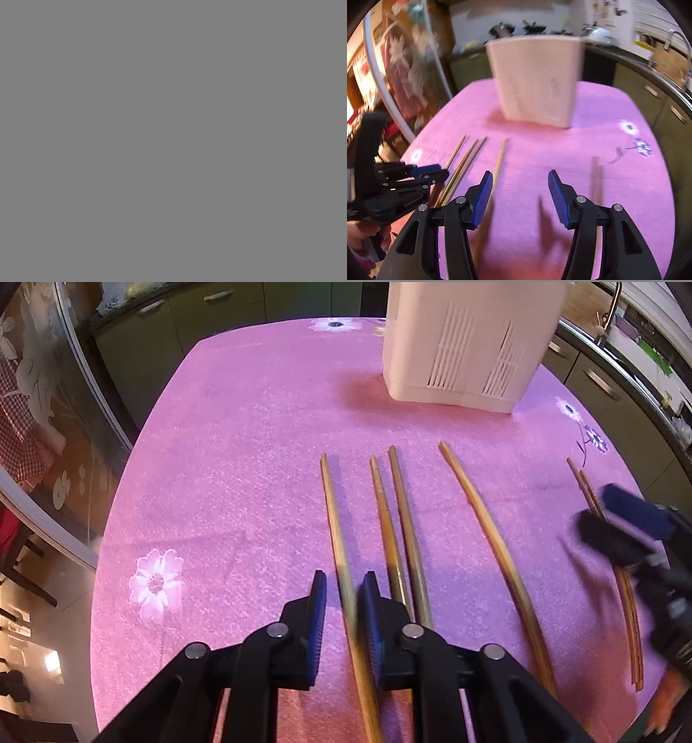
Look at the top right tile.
The camera sees the chopstick near (x=499, y=164) at a depth of 8 inches.
In camera coordinates, the white holder near (x=537, y=80) has a depth of 7 inches.
The estimated depth of the surface at (x=603, y=136) from the camera is 8 inches.
Of the surface at (x=435, y=114) and the surface at (x=444, y=70), the one with the larger depth is the surface at (x=444, y=70).
From the chopstick near (x=499, y=164) to the white holder near (x=537, y=80) it is 5 inches.
